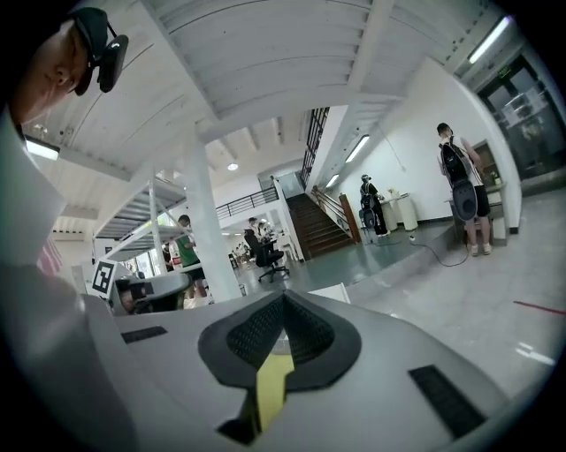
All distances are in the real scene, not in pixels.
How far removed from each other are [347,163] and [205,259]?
16.840ft

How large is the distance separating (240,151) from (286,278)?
307.91 inches

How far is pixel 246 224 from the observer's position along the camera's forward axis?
723.9 cm

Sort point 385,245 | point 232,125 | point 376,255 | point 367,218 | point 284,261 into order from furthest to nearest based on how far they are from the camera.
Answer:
1. point 284,261
2. point 367,218
3. point 385,245
4. point 376,255
5. point 232,125

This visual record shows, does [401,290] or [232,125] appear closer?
[401,290]

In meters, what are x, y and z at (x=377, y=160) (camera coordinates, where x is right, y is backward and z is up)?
(2.464, -2.985, 1.721)

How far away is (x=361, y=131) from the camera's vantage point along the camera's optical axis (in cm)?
267.7

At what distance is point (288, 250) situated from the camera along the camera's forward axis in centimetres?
401.5

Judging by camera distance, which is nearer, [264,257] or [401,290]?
[401,290]

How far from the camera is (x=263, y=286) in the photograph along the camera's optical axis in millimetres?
2287

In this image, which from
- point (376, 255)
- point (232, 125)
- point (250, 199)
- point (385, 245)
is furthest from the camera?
point (250, 199)

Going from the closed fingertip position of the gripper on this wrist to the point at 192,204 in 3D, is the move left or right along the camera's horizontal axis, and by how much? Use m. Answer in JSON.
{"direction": "left", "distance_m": 1.036}

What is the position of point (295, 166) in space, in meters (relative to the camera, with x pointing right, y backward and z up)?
(0.624, -7.721, 3.504)

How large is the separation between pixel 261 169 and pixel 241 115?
6543mm

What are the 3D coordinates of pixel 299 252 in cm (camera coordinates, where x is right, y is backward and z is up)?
(34.3, -326.3, -69.8)

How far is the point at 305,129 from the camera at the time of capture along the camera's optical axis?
264.51 inches

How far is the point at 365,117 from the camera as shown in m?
2.23

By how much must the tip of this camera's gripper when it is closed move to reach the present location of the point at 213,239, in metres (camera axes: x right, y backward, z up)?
(-0.757, -1.209, -0.114)

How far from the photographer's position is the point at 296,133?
714.9cm

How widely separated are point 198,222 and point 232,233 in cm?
631.7

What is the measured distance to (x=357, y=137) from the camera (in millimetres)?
2917

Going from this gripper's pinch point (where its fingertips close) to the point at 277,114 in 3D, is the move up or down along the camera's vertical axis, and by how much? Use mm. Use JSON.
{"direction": "up", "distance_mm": 1605}

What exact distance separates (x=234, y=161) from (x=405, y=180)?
8.41m

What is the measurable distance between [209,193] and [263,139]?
7076mm

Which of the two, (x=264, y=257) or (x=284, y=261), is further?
(x=284, y=261)

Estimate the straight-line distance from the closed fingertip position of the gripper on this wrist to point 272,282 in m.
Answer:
2.48

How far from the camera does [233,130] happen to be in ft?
5.25
